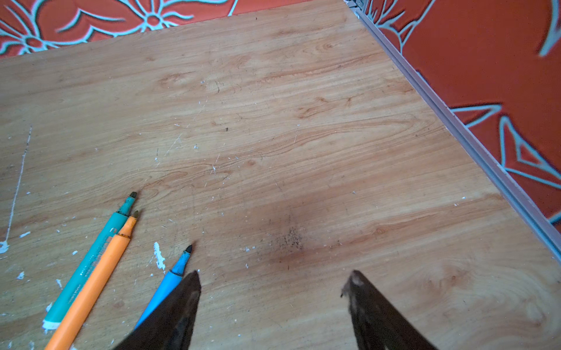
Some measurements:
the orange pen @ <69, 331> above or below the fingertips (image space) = below
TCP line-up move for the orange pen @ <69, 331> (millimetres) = left 173, down 103
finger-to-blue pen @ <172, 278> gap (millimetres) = 133
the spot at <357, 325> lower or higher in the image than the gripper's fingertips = lower
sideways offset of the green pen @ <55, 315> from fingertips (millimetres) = left 188
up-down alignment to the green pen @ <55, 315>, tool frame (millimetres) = down 95
